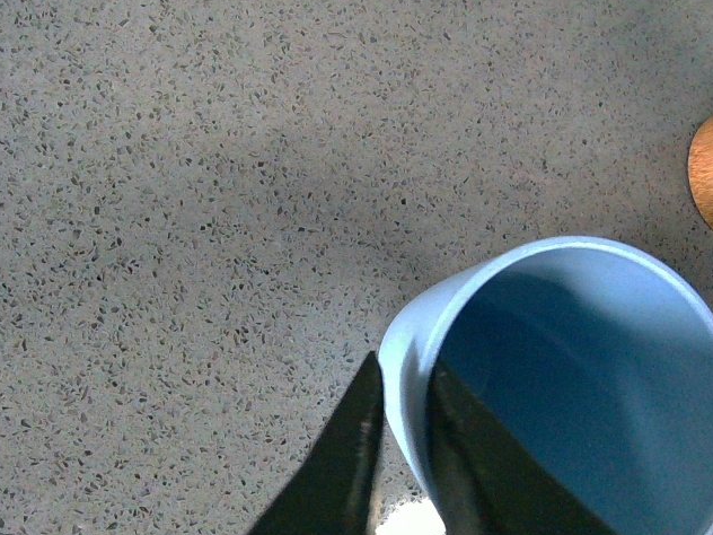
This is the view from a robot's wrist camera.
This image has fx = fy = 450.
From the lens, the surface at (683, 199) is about 25.7cm away.
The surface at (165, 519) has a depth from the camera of 16.7cm.
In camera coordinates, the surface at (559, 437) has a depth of 14.1cm.
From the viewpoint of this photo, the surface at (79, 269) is 17.0cm away.
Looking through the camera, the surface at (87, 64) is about 18.0cm away.
